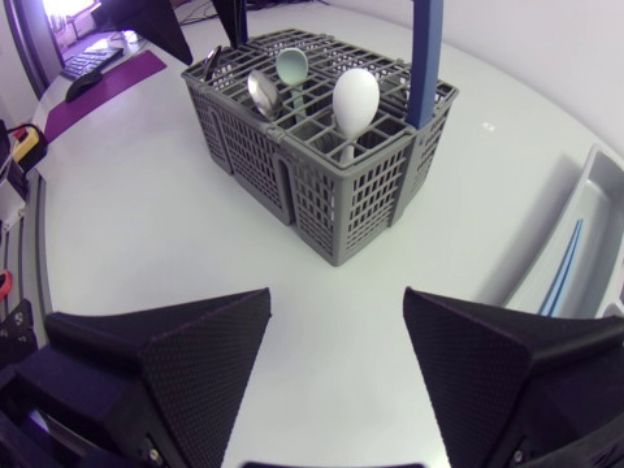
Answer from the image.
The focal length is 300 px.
### Say how far the point at (143, 269) is from the basket at (325, 155). Answer in mm. A rough figure will do.
approx. 221 millimetres

### Say how far the point at (269, 213) is from the point at (437, 237). Answer in mm. A rough figure will do.
approx. 165 millimetres

### Say how far the point at (358, 225) is from the point at (343, 246). Answer in mm. A rough figure will do.
approx. 20 millimetres

### Say how far the point at (187, 207) is from the point at (168, 18). Answer in mm. A rough figure will do.
approx. 194 millimetres

### Hey, which is nearer the camera, the basket at (325, 155) or the point at (437, 237)?
the basket at (325, 155)

### Compare the depth of the point at (269, 213) and the point at (343, 246); which is closer to the camera?
the point at (343, 246)

